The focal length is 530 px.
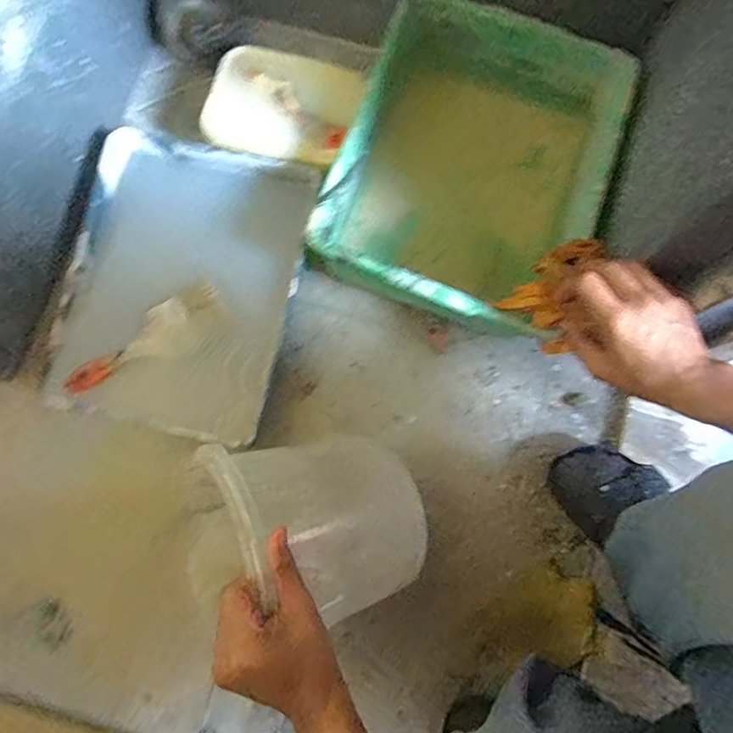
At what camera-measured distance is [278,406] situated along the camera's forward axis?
2.293 ft

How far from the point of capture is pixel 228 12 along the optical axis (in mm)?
764

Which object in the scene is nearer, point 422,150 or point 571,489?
point 571,489

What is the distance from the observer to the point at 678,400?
1.535 ft

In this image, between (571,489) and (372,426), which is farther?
(372,426)

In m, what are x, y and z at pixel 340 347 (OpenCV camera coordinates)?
(-0.035, -0.026, 0.717)

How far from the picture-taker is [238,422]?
661 mm

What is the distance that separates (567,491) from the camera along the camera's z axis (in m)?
0.62

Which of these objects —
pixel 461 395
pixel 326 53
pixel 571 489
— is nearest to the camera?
pixel 571 489

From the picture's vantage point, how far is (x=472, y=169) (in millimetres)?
747

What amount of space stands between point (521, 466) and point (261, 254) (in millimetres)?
451

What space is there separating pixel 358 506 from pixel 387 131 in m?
0.52

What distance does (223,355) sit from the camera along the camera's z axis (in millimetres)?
677

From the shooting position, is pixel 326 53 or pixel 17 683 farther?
pixel 326 53

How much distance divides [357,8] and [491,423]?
61.3 cm

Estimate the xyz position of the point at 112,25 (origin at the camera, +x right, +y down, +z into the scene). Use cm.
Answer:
(-33.1, -44.3, 68.6)

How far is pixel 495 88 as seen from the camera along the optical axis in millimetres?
715

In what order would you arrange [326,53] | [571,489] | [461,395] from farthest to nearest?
[326,53] → [461,395] → [571,489]

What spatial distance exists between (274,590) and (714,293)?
44.7 cm

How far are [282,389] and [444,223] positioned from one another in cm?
33.6

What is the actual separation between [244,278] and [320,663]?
49.7 centimetres

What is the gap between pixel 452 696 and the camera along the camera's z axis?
0.62m

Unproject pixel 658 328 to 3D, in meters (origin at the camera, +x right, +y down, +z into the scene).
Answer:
(0.261, -0.034, 0.470)
